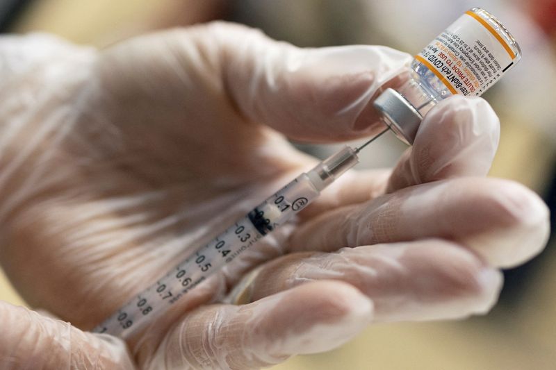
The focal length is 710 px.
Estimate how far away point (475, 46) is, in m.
0.153
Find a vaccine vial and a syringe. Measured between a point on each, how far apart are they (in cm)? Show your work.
Vaccine vial: pixel (450, 70), depth ≈ 15.5 cm
Syringe: pixel (323, 174), depth ≈ 17.3 cm
Gap across the image ≈ 3.5 cm
Depth gap = 17.3 − 15.5 = 1.8 cm
Distance = √(gap across the image² + depth gap²) = √(3.5² + 1.8²) = 3.9 cm
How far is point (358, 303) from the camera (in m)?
0.139
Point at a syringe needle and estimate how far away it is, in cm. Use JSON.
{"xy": [371, 140], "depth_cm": 16.9}
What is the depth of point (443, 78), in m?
0.157
